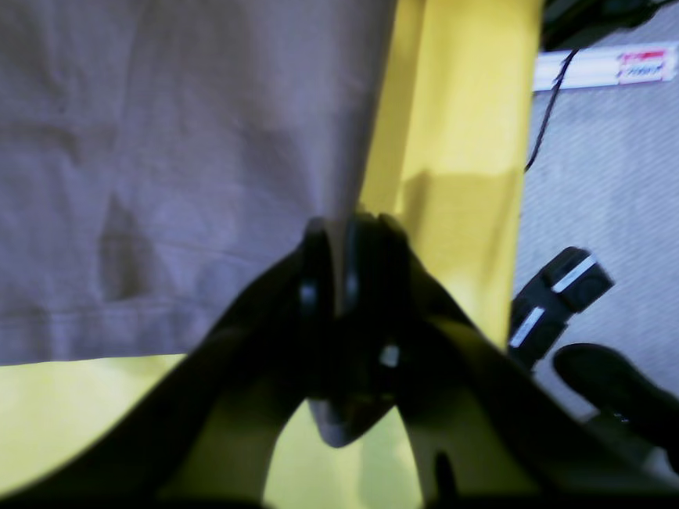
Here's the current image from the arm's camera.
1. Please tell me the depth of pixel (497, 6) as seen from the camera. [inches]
5.7 inches
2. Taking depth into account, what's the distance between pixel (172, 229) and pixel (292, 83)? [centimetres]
6.9 centimetres
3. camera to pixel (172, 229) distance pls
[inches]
6.2 inches
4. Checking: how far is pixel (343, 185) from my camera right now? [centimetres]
14.6 centimetres
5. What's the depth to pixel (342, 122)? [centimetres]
14.0 centimetres
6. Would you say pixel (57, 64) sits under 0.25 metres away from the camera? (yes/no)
Yes
